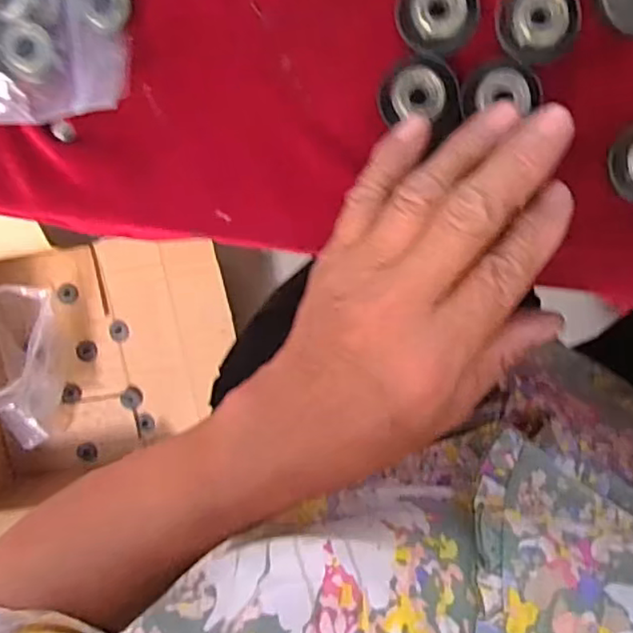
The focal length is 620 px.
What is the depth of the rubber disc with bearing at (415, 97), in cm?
25.8
